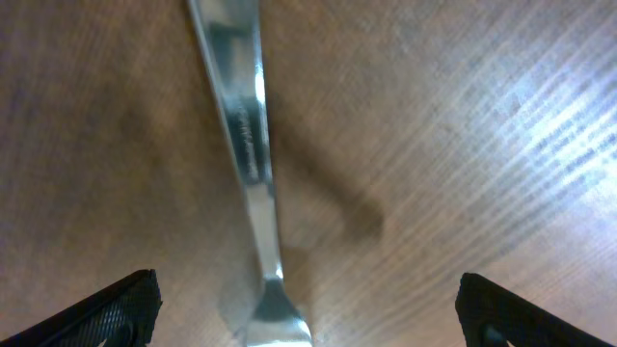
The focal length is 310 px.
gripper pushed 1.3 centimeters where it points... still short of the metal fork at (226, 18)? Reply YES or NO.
YES
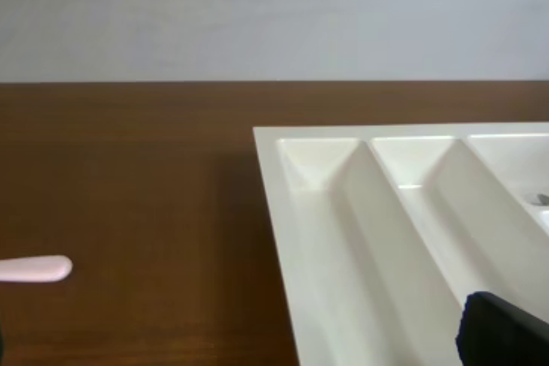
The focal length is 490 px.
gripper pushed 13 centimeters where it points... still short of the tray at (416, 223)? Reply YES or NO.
YES
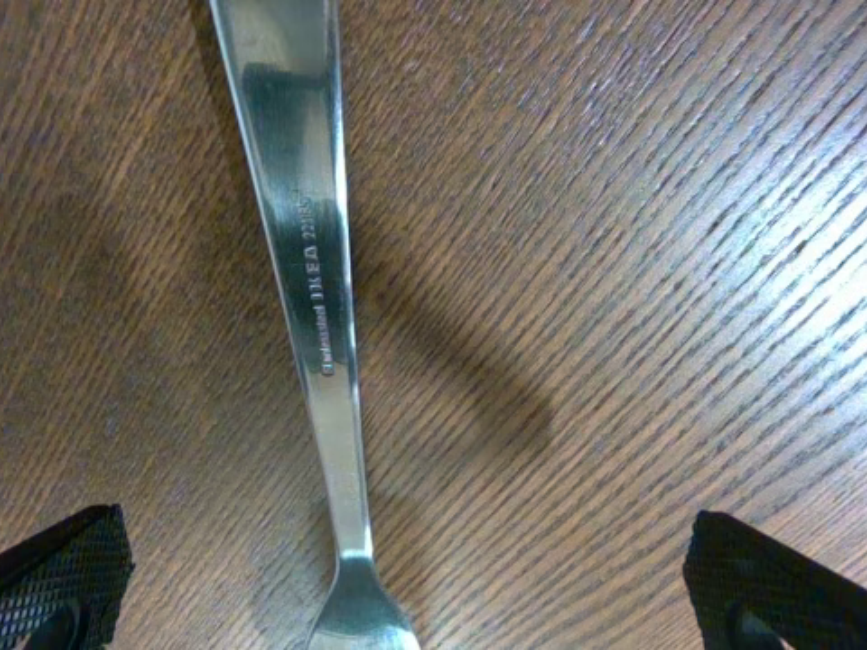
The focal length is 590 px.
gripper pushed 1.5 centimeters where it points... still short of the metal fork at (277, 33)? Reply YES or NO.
YES
